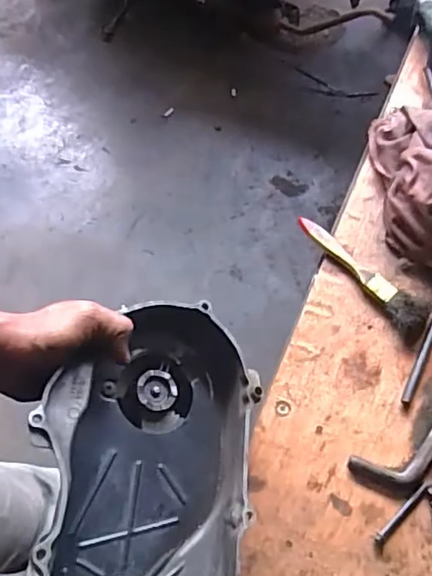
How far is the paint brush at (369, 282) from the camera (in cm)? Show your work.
Edge pixels: (300, 217), (417, 340)
True size parallel to the image plane ≈ 17.2 cm
Size in pixels = sqrt((417 - 300)^2 + (340 - 217)^2) = 170 px
Focal length ≈ 580 px
Distance = focal length * true size / size in pixels = 580 * 17.2 / 170 = 58.7 cm
